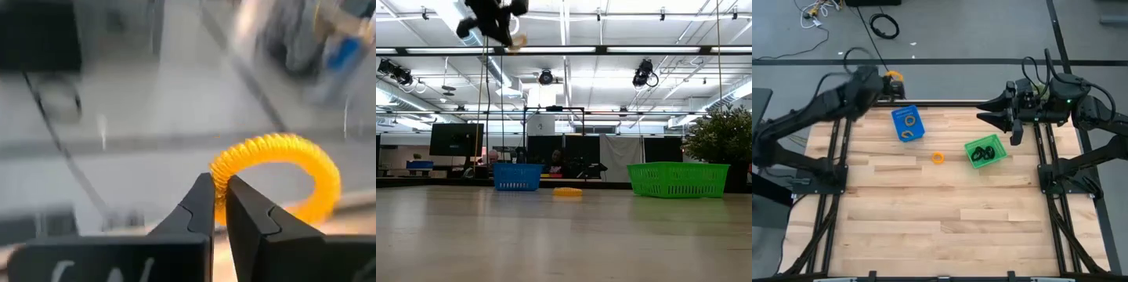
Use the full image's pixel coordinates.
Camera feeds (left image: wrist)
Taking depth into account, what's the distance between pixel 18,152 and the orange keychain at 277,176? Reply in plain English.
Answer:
Close to 5.6 ft.
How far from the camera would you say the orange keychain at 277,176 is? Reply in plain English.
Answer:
The camera is 5.9 ft from the orange keychain at 277,176.
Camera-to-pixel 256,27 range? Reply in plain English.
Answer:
I'd say 12.0 ft.
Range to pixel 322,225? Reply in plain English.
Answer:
The camera is 1.8 ft from pixel 322,225.
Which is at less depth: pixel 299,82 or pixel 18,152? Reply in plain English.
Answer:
Pixel 18,152 is in front.
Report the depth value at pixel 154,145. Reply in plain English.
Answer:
The camera is 5.9 ft from pixel 154,145.
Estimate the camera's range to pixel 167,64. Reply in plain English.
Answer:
Looks like 8.7 ft.
